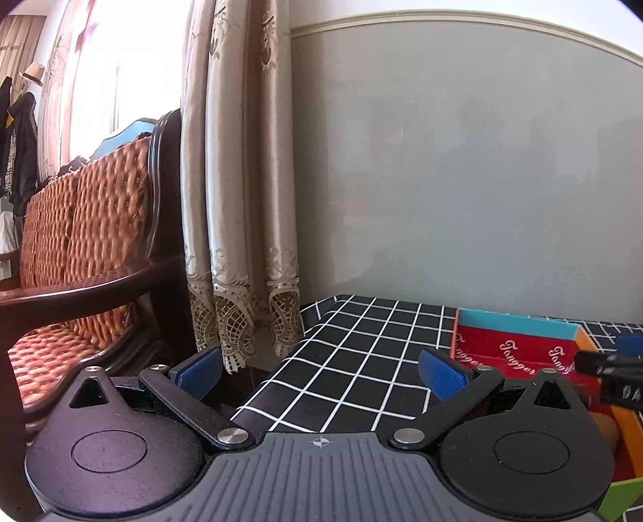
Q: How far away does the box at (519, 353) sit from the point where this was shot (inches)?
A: The depth is 12.0 in.
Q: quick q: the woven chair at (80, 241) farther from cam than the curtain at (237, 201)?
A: yep
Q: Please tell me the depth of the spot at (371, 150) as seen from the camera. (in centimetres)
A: Somewhere near 51.1 cm.
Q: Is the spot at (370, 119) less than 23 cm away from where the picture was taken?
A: nope
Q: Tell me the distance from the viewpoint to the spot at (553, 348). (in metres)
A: Estimated at 0.281 m.
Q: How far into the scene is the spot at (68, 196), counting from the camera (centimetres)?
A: 74.5 cm.
